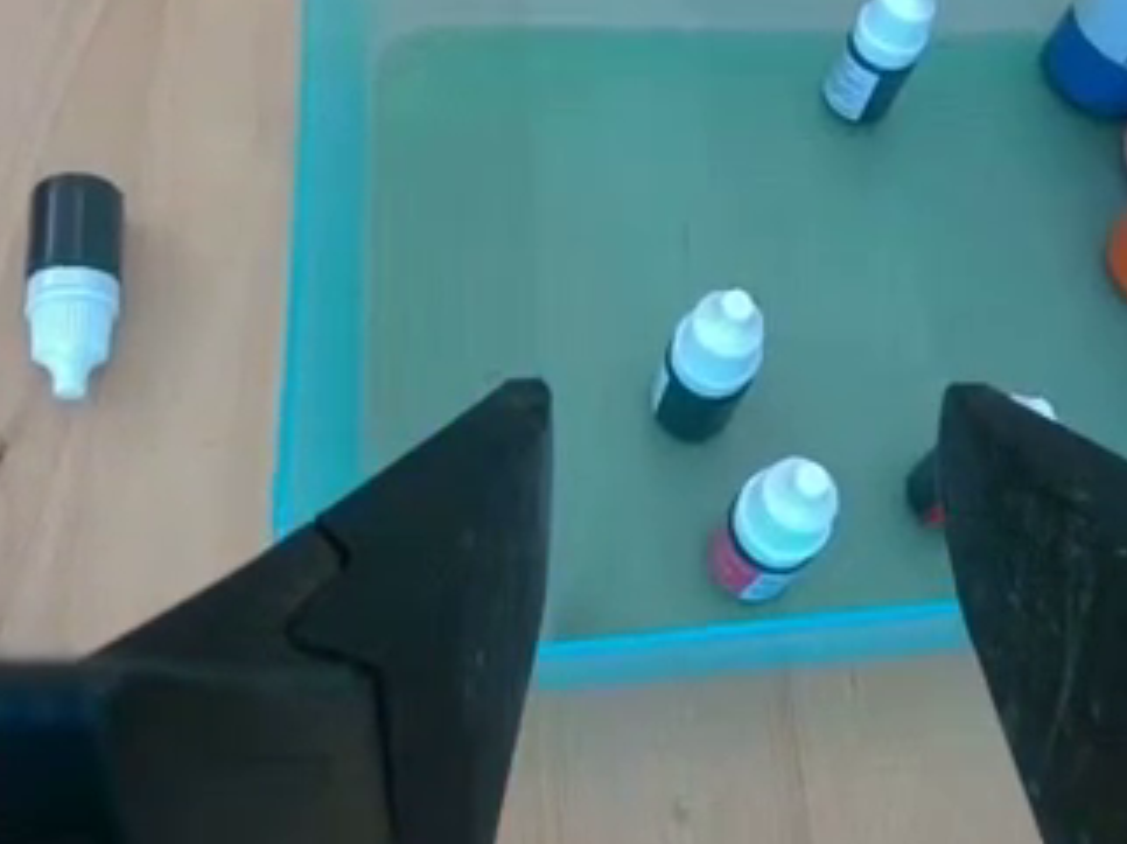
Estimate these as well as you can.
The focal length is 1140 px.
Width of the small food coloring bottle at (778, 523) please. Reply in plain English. Something like 17 millimeters.
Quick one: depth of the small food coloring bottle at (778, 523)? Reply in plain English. The small food coloring bottle at (778, 523) sits about 205 millimeters away.
